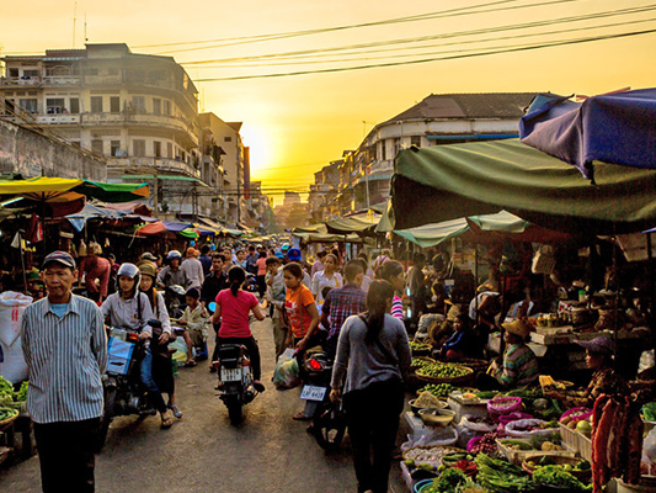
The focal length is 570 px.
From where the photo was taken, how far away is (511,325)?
735 cm

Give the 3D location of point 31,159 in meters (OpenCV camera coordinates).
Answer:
(-10.18, -2.98, 19.10)

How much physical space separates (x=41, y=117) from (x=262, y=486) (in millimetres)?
57838

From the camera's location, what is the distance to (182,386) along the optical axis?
9.33 metres

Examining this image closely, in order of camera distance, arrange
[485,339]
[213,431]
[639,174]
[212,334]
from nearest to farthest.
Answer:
[639,174] → [213,431] → [485,339] → [212,334]

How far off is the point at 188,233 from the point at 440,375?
63.9ft

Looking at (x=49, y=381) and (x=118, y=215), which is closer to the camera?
(x=49, y=381)

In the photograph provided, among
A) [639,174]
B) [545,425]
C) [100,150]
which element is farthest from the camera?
[100,150]

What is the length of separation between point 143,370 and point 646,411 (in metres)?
5.36

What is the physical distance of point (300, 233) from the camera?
24.6m

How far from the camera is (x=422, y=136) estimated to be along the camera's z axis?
50.1m

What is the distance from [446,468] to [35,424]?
136 inches

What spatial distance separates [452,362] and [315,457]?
4.06m

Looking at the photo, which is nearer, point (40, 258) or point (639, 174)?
point (639, 174)

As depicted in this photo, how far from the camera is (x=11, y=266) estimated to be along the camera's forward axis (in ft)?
43.3

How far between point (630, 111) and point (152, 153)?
5513 centimetres

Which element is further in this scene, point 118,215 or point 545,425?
point 118,215

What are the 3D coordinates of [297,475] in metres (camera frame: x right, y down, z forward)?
(-0.31, 2.26, 5.61)

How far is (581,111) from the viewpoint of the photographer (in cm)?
245

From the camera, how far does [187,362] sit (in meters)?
11.0

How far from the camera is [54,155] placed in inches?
815

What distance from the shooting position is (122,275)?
645 cm

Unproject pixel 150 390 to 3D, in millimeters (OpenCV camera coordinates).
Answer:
(-2166, 1752, 6852)
